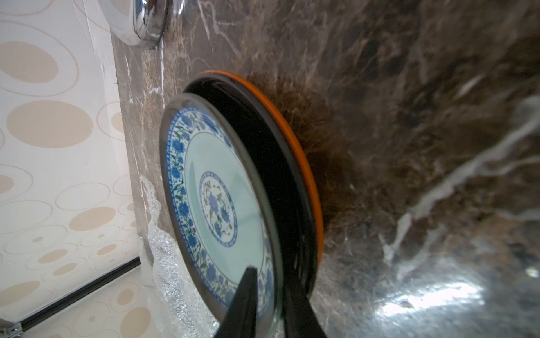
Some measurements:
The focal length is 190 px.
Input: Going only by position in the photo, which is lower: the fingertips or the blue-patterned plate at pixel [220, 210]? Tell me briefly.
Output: The fingertips are lower in the photo.
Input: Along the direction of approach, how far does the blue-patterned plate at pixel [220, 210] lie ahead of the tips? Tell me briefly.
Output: 4.8 cm from the fingertips.
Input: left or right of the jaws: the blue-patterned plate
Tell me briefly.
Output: Left, judging by the image.
